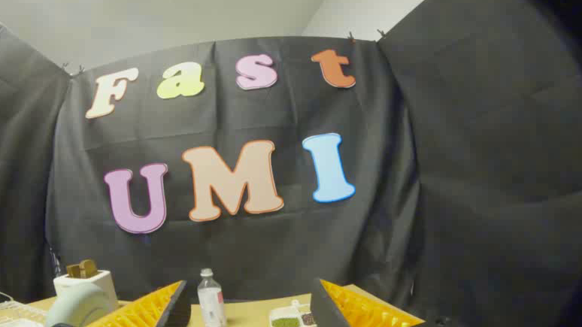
**Question:** Which one is farther, camera-wise: the spot at pixel (268,76) or the white toaster seen at (86,277)?
**Answer:** the spot at pixel (268,76)

**Question:** The white divided dish seen at (292,318) further away than the spot at pixel (344,210)?
**Answer:** no

**Question:** From the camera, how far is the spot at pixel (380,293), in metres? Round it.
**Answer:** approx. 0.77 m

**Question:** depth of the spot at pixel (74,128)
Answer in metres. Round it.
**Answer:** approx. 0.89 m

